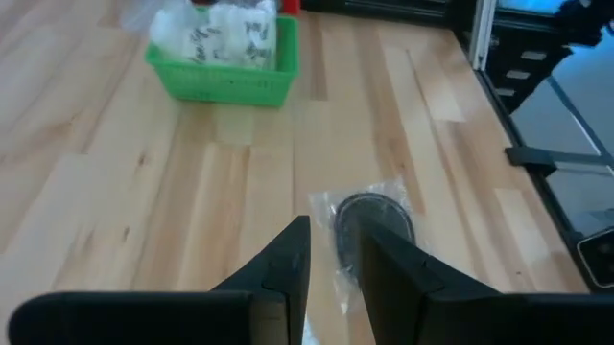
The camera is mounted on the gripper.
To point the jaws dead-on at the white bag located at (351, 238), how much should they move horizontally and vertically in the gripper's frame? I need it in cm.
2.8 cm right, 9.3 cm down
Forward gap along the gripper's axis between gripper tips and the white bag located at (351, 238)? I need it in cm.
14.7 cm
